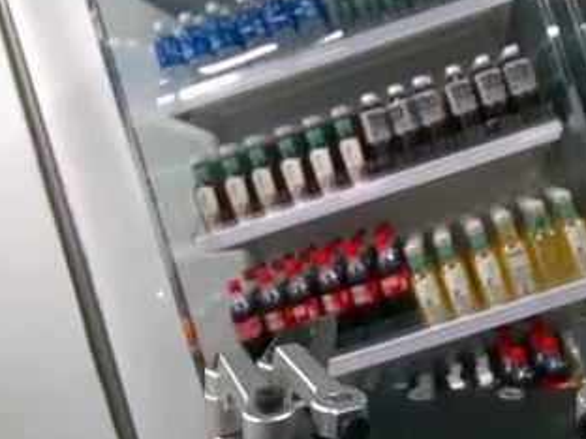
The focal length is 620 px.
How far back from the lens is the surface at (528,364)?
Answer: ~135.4 cm
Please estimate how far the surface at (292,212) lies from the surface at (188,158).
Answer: ~32.2 cm
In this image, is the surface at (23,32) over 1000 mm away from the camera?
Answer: yes
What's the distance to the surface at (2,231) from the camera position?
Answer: ~236.1 cm
